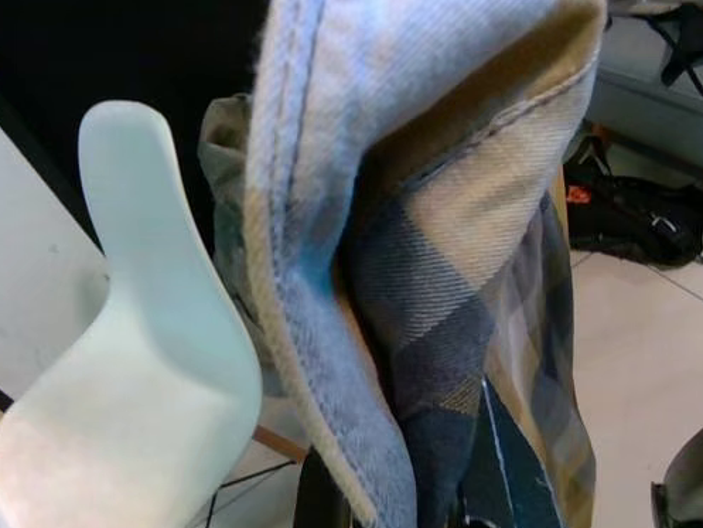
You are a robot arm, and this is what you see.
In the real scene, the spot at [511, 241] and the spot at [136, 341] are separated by 97 centimetres, point to point.
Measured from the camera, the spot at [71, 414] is 93 centimetres away.
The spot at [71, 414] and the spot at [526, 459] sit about 101 centimetres from each other.
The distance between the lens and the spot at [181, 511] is 80 centimetres.
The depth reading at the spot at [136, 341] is 95 centimetres.
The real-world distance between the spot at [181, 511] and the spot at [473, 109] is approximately 86 centimetres.
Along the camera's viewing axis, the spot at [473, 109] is 6 centimetres out.
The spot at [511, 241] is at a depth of 7 centimetres.
